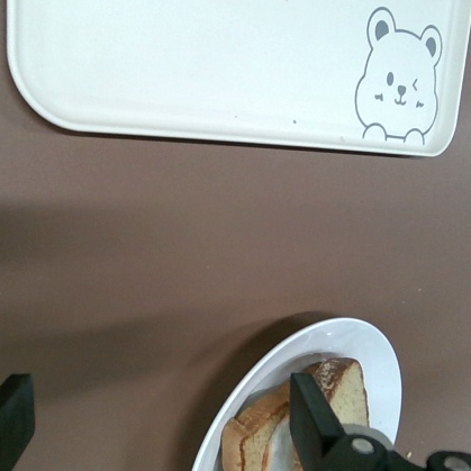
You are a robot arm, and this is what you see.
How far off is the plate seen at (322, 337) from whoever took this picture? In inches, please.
12.7
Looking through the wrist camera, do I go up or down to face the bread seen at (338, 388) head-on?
down
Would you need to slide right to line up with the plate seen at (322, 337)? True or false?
True.
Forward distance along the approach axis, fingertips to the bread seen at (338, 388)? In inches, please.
4.7
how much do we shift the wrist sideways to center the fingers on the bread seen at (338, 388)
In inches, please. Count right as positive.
4.3
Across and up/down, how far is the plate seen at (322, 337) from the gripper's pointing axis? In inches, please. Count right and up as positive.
(4.2, -1.6)
